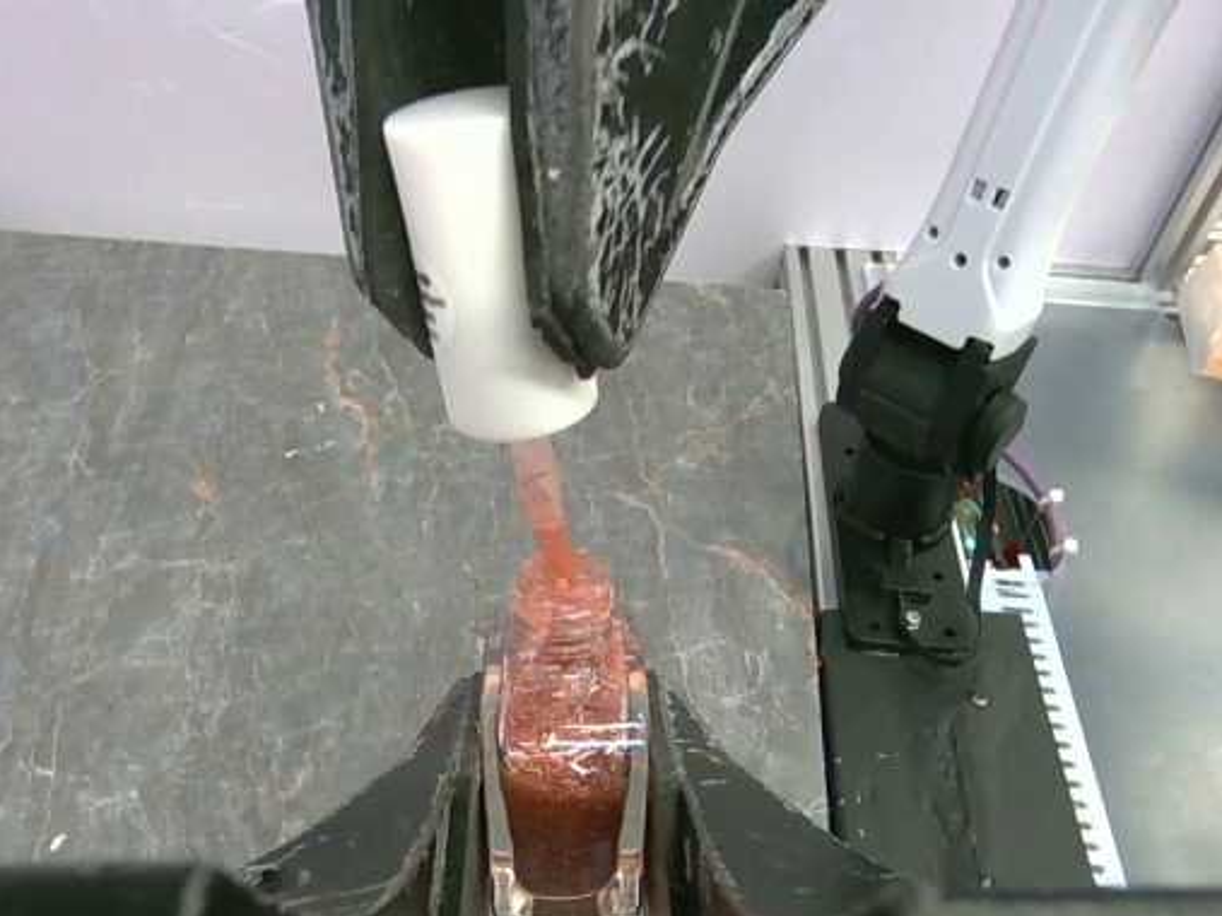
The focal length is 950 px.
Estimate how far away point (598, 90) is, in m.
0.077
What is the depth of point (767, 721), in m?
0.477
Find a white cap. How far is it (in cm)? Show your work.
Pixel: (509, 391)
Edge pixels: (445, 94), (531, 438)
Apparent span = sqrt((531 - 445)**2 + (438 - 94)**2) = 355 px
Actual span ~ 3.2 cm
Distance from the camera = focal length * actual span / apparent span = 950 * 3.2 / 355 = 8.6 cm
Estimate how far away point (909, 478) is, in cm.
50.6
